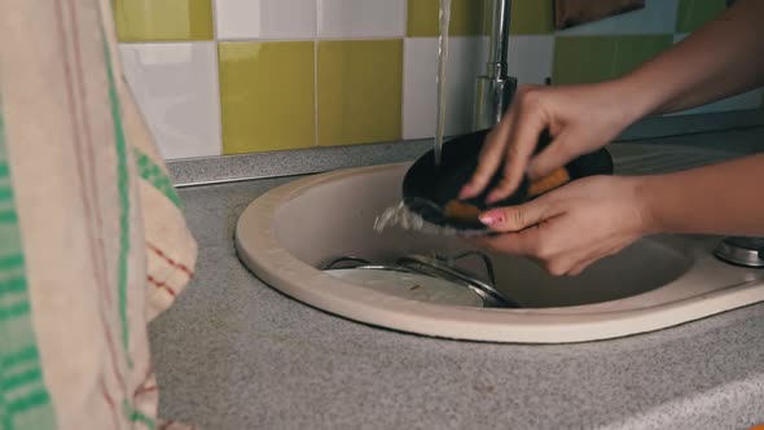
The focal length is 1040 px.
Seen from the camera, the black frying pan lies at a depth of 105.2 cm.
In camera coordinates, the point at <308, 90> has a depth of 117.3 cm.
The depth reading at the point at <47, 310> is 57.2 cm.
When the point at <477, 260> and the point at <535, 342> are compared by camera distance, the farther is the point at <477, 260>.
